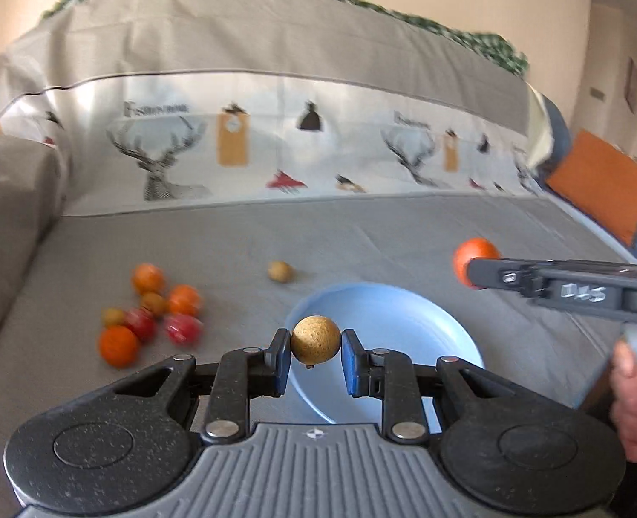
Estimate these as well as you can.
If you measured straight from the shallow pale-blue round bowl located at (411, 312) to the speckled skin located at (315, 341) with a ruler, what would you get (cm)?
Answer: 24.3
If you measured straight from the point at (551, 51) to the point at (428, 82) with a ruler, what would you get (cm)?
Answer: 112.5
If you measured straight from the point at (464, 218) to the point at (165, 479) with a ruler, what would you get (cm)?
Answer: 71.1
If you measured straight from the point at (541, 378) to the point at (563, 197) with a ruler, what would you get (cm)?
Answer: 123.1
